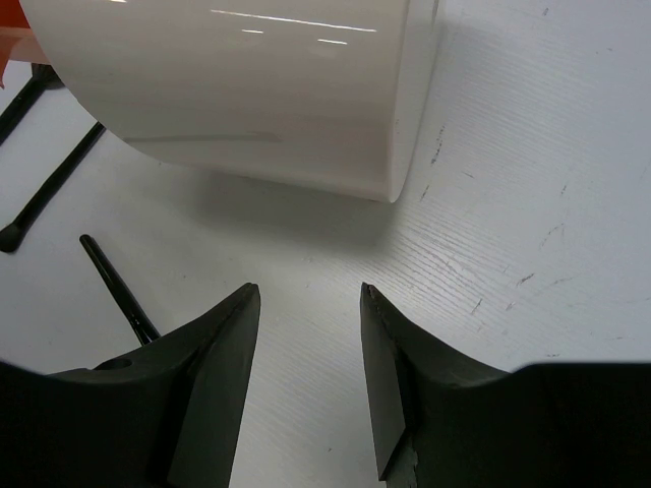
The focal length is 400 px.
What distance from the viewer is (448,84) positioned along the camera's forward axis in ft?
1.162

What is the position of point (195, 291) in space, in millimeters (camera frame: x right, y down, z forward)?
(-120, 38, 368)

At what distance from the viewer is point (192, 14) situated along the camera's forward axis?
5.94 inches

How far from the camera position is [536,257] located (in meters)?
0.314

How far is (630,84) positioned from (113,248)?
0.485m

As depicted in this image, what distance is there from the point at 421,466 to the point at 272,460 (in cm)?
29.6

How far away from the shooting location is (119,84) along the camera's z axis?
0.185 meters

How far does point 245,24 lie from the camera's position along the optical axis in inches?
5.81

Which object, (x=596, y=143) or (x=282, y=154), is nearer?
(x=282, y=154)

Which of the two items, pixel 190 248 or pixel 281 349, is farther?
pixel 190 248

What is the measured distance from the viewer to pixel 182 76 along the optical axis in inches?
6.75

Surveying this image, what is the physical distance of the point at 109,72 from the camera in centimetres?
18.1

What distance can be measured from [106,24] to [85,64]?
2.7 cm

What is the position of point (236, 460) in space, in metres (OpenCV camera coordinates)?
(-0.075, 0.177, 0.333)

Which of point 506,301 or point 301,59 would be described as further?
point 506,301

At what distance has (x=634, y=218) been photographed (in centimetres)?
30.4

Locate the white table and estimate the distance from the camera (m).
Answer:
(509,204), 0.325 m

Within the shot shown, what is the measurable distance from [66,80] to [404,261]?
0.842 feet
